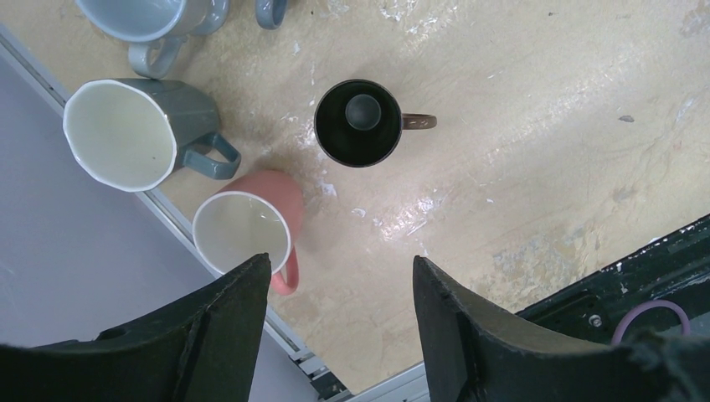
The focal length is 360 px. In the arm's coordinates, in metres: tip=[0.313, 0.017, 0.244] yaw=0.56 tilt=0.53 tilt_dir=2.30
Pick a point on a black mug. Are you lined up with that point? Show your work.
Black mug: pixel (361, 123)
Going straight down, the gripper lands at: (372, 156)
Offset right in the picture ≈ -0.011 m
Offset up in the picture ≈ 0.034 m
Picture right, in the arm's axes = (cos(yaw), sin(yaw)) = (cos(0.56), sin(0.56)) = (0.847, 0.531)
Picture up, in the arm's axes = (-sin(yaw), cos(yaw)) = (-0.531, 0.847)
Move = offset right × picture right + offset up × picture up = -0.011 × (0.847, 0.531) + 0.034 × (-0.531, 0.847) = (-0.027, 0.023) m
Target = tip + move = (0.313, 0.017) + (-0.027, 0.023) = (0.286, 0.040) m
Distance to move = √((-0.027)² + 0.023²) = 0.035 m
Lined up (within 0.02 m)? 0.035 ≥ 0.02, so no
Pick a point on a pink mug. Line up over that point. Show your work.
Pink mug: pixel (247, 222)
Going straight down, the gripper lands at: (372, 156)
Offset right in the picture ≈ -0.123 m
Offset up in the picture ≈ -0.063 m
Picture right, in the arm's axes = (cos(yaw), sin(yaw)) = (cos(0.56), sin(0.56)) = (0.847, 0.531)
Picture up, in the arm's axes = (-sin(yaw), cos(yaw)) = (-0.531, 0.847)
Move = offset right × picture right + offset up × picture up = -0.123 × (0.847, 0.531) + (-0.063) × (-0.531, 0.847) = (-0.071, -0.119) m
Target = tip + move = (0.313, 0.017) + (-0.071, -0.119) = (0.242, -0.102) m
Distance to move = √((-0.071)² + (-0.119)²) = 0.139 m
Already lined up (within 0.02 m)? 0.139 ≥ 0.02, so no
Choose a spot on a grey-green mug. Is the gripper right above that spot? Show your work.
Grey-green mug: pixel (141, 123)
Going straight down, the gripper lands at: (372, 156)
Offset right in the picture ≈ -0.190 m
Offset up in the picture ≈ 0.038 m
Picture right, in the arm's axes = (cos(yaw), sin(yaw)) = (cos(0.56), sin(0.56)) = (0.847, 0.531)
Picture up, in the arm's axes = (-sin(yaw), cos(yaw)) = (-0.531, 0.847)
Move = offset right × picture right + offset up × picture up = -0.190 × (0.847, 0.531) + 0.038 × (-0.531, 0.847) = (-0.181, -0.069) m
Target = tip + move = (0.313, 0.017) + (-0.181, -0.069) = (0.132, -0.052) m
Distance to move = √((-0.181)² + (-0.069)²) = 0.194 m
Lined up (within 0.02 m)? 0.194 ≥ 0.02, so no
